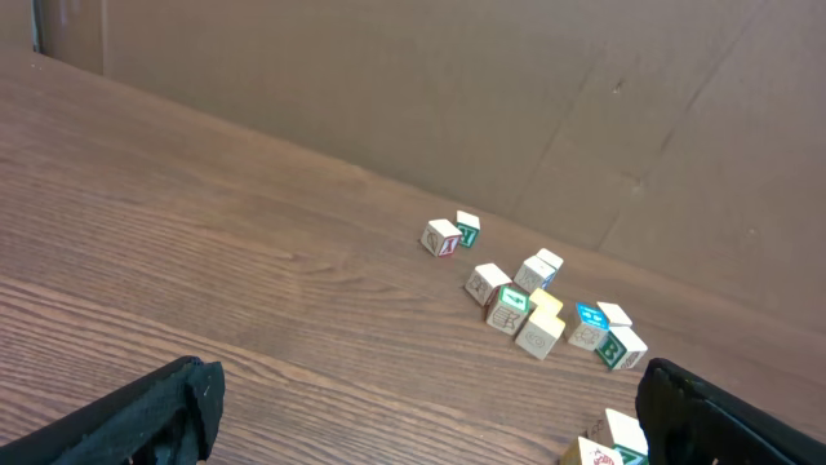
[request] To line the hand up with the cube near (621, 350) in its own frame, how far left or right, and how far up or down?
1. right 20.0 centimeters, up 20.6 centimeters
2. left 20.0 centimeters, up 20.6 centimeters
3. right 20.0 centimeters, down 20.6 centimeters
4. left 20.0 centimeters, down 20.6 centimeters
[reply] 3. right 20.0 centimeters, down 20.6 centimeters
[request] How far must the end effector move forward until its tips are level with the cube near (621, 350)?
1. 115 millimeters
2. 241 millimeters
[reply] 2. 241 millimeters
